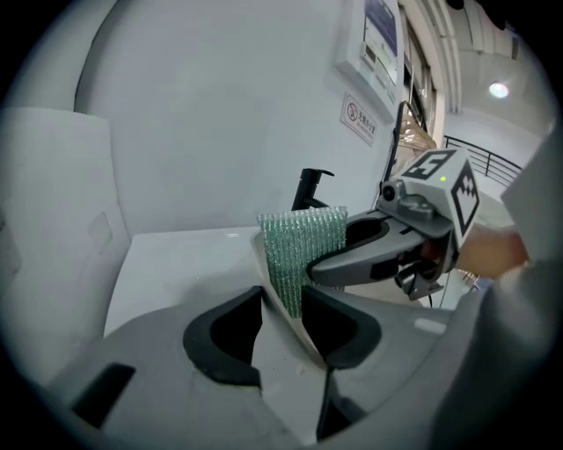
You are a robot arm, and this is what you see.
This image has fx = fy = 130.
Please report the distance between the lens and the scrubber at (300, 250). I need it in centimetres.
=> The depth is 11.9cm.
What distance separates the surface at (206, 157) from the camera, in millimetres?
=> 245mm from the camera.
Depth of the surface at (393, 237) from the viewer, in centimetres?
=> Its depth is about 9.4cm.
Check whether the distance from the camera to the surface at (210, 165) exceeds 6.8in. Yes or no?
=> Yes
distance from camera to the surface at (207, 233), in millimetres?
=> 276mm or so.
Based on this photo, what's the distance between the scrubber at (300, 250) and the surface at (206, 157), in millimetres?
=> roughly 271mm
